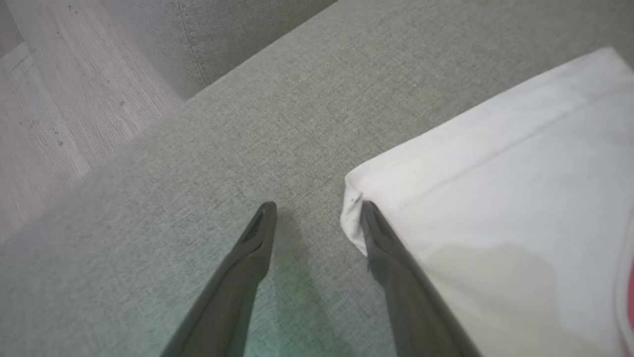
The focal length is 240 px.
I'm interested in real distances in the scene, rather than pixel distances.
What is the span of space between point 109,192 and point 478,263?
17.6cm

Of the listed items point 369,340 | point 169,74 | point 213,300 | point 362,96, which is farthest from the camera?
point 169,74

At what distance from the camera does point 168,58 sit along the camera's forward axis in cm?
22.1

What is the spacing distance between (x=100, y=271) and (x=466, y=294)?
0.16 metres

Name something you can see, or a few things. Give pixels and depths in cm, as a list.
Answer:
- white sleeve (495, 198): 10.0 cm

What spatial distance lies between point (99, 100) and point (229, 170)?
0.63 meters

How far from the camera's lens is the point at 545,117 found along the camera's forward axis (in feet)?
0.35

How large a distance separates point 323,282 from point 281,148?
0.06m

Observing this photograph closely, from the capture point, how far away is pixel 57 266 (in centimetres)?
11.0

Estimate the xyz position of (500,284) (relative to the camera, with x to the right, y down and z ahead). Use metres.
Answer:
(0.073, 0.038, 0.094)

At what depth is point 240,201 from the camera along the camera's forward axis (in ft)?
0.35

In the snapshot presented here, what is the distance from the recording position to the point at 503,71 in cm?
11.5

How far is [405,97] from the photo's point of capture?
0.377ft

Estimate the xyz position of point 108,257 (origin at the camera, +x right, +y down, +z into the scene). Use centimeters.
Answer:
(-9.6, 3.1, 10.8)

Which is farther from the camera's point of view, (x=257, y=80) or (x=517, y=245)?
(x=257, y=80)

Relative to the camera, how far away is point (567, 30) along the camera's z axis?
0.12m

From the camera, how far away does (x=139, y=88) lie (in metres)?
0.52

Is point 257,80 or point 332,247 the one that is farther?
point 257,80
